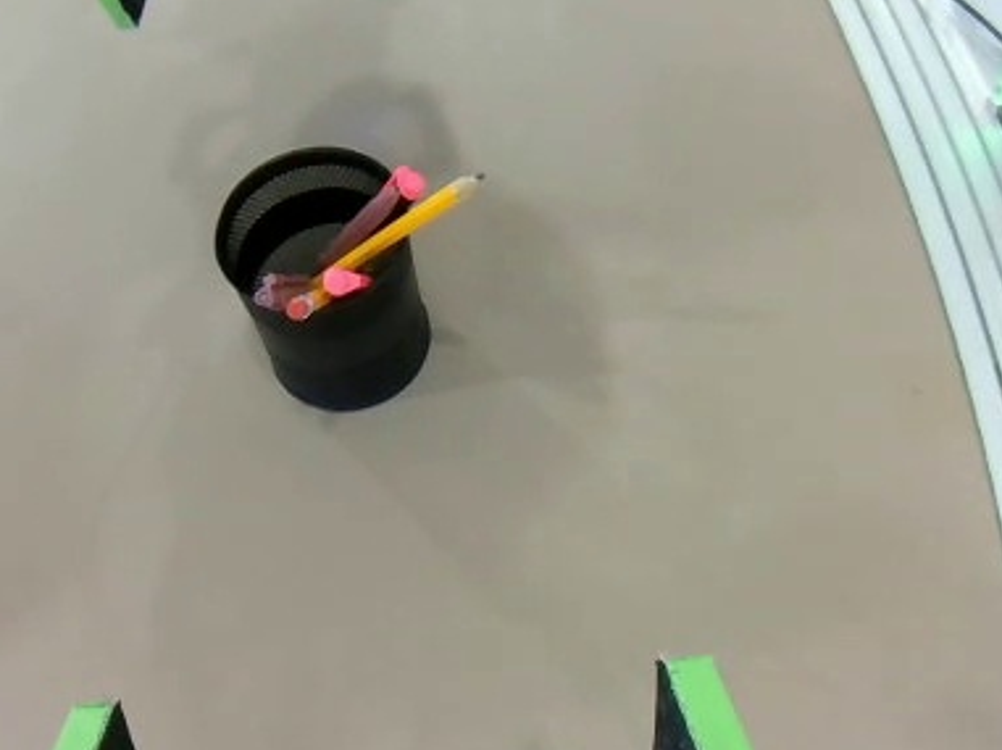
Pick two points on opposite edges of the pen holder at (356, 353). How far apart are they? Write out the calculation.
Actual size ≈ 12.4 cm
Edge pixels: (285, 157), (358, 409)
Apparent size = √((358 - 285)² + (409 - 157)²) = 262 px
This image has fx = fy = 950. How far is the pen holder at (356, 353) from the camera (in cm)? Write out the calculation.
Distance from the camera = focal length × actual size / apparent size = 950 × 12.4 / 262 = 45.0 cm
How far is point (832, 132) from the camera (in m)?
0.49
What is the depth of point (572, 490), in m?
0.43
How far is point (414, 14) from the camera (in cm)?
55.9
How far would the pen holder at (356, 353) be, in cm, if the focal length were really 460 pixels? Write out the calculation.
Distance from the camera = focal length × actual size / apparent size = 460 × 12.4 / 262 = 21.8 cm
